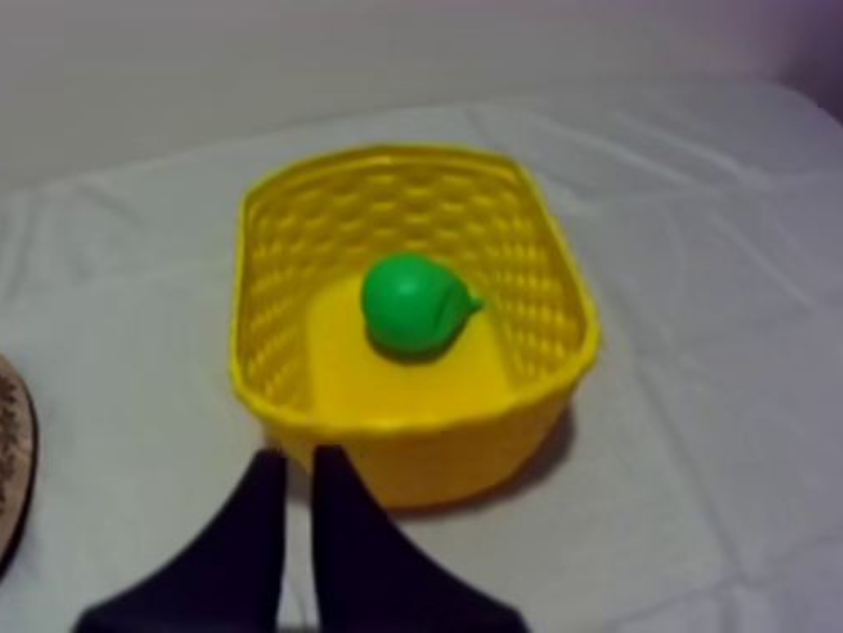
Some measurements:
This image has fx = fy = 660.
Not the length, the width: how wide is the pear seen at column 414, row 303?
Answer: 71 mm.
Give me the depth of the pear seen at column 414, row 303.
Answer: 403 mm.
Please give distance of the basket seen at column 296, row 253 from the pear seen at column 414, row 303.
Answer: 90 mm.
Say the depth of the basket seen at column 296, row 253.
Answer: 440 mm.
